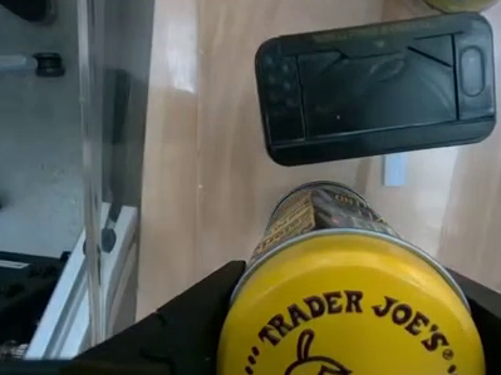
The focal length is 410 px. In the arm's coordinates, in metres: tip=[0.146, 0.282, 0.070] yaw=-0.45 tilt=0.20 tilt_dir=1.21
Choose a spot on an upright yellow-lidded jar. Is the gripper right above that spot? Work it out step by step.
Upright yellow-lidded jar: at (350, 348)
Spot straight below the gripper: (338, 280)
Gap right in the image ≈ -0.001 m
Gap up in the image ≈ 0.002 m
Image right, in the arm's axes = (cos(yaw), sin(yaw)) = (cos(-0.45), sin(-0.45)) = (0.900, -0.435)
Image up, in the arm's axes = (-sin(yaw), cos(yaw)) = (0.435, 0.900)
Move = gap right * image right + gap up * image up = -0.001 * (0.900, -0.435) + 0.002 * (0.435, 0.900) = (0.000, 0.002) m
Goal = tip + move = (0.146, 0.282) + (0.000, 0.002) = (0.146, 0.284) m
Length of the move = sqrt(0.000^2 + 0.002^2) = 0.002 m
Lined up (within 0.02 m)? 0.002 < 0.02, so yes
